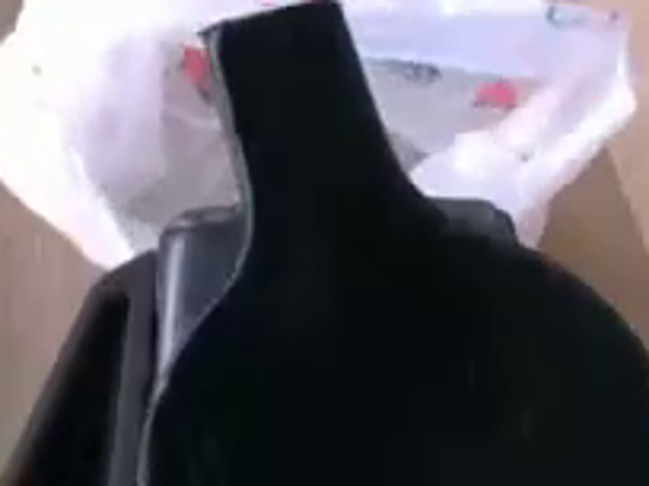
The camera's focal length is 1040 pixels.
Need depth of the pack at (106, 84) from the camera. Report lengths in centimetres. In camera coordinates, the pack at (106, 84) has a depth of 59.5 cm.
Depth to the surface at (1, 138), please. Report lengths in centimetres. The surface at (1, 138) lies at roughly 54.3 cm from the camera.
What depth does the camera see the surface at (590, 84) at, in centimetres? From the viewpoint of this photo, the surface at (590, 84) is 60.3 cm away.
